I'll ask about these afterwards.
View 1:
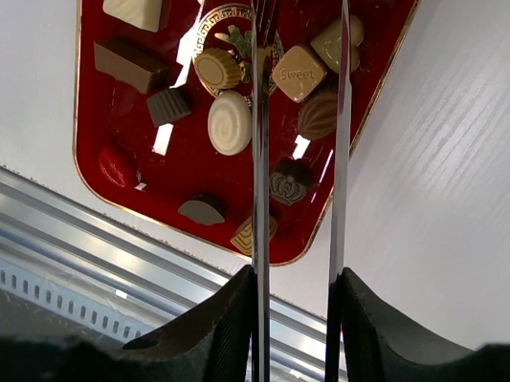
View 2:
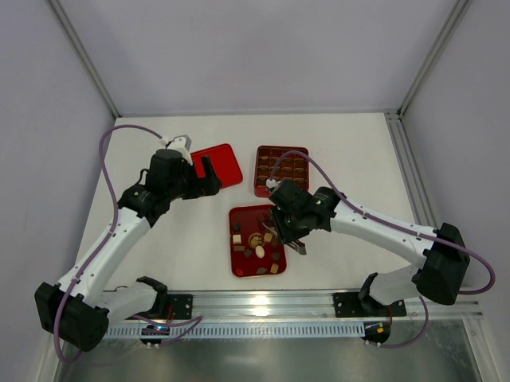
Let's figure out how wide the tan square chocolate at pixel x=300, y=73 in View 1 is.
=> Approximately 0.027 m.
